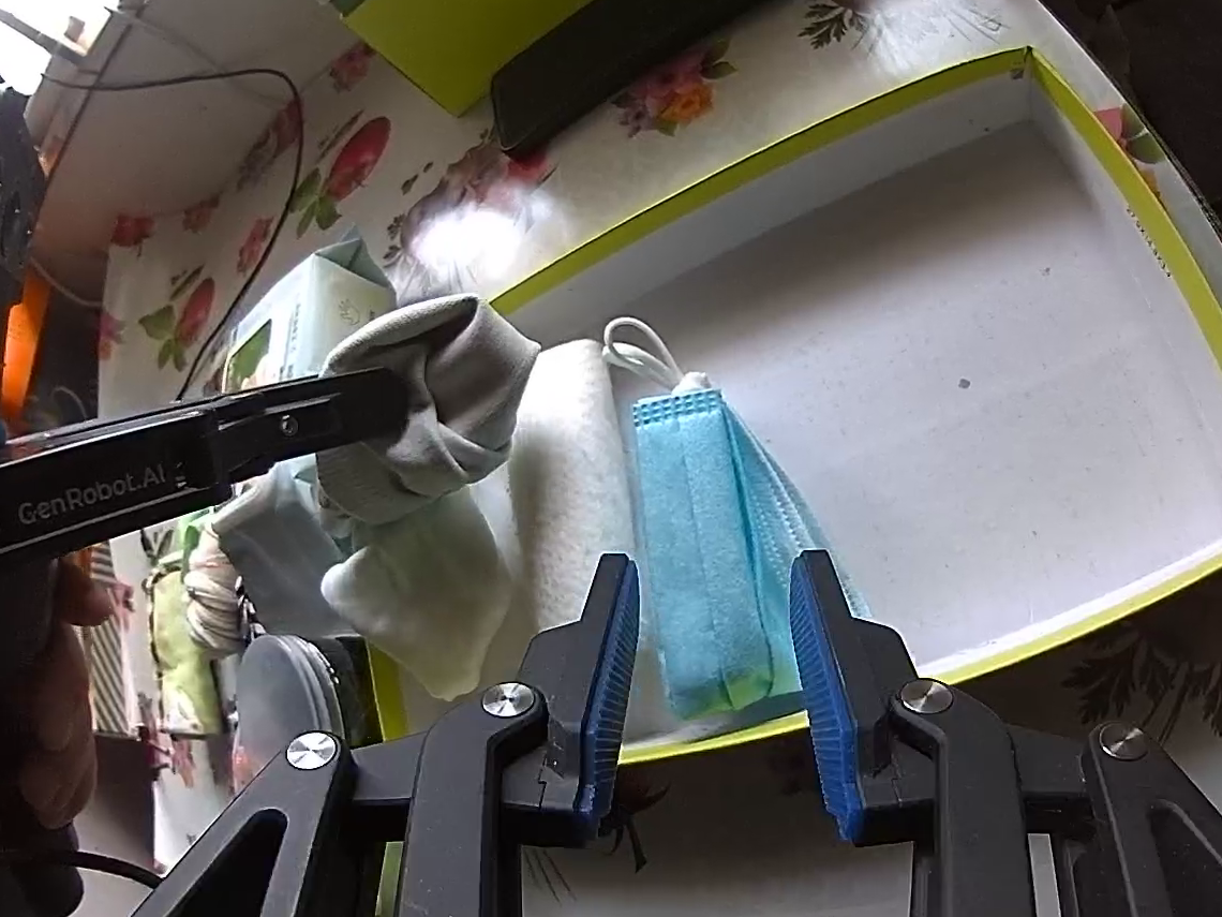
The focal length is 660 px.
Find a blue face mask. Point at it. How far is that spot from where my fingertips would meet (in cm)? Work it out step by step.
Where the fingertips would meet: pixel (714, 583), depth ~ 12.9 cm
Blue face mask: pixel (724, 527), depth ~ 16.1 cm
Forward = object depth - fingertip depth = 16.1 - 12.9 = 3.2 cm
Right of the fingertips ~ 0.3 cm
Down from the fingertips ~ -0.6 cm
Total distance = sqrt(forward**2 + right**2 + down**2) = sqrt(3.2**2 + 0.3**2 + (-0.6)**2) = 3.3 cm
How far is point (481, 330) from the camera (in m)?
0.179
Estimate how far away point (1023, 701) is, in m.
0.149
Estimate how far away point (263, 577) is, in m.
0.234
